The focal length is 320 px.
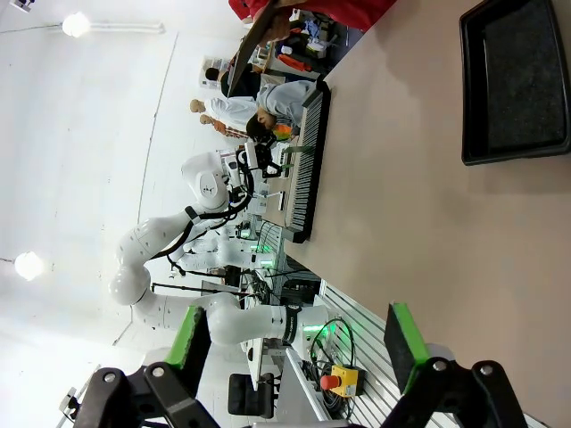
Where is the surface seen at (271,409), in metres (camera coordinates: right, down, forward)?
(-0.146, 1.752, 2.650)

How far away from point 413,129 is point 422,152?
0.049 metres

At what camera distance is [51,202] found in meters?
4.367

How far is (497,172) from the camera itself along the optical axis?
0.275 metres

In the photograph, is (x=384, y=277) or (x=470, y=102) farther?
(x=384, y=277)

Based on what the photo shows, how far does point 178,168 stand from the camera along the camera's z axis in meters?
4.830

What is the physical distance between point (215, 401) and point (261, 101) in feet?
10.959

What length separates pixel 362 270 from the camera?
1.837 ft

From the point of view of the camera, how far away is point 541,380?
7.02 inches

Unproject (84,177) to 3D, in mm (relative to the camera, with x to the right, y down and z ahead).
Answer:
(-3314, -728, 4481)

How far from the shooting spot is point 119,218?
15.454ft

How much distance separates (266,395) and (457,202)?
285.6 cm

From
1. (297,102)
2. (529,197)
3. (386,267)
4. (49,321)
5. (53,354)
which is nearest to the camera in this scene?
(529,197)

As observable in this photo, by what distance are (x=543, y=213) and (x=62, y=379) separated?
428.2cm

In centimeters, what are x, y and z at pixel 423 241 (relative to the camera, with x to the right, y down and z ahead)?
(17.8, 2.4, 39.3)

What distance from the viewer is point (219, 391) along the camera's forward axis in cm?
364.4

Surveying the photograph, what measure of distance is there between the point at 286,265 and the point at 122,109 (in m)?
4.140

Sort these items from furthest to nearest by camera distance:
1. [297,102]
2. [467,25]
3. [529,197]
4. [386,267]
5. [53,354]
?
[53,354] → [297,102] → [386,267] → [467,25] → [529,197]

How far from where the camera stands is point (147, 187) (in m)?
4.758

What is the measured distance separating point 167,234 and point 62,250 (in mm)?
4929

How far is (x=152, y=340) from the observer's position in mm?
4593

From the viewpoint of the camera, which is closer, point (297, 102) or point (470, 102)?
point (470, 102)

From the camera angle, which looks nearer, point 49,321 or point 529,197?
point 529,197
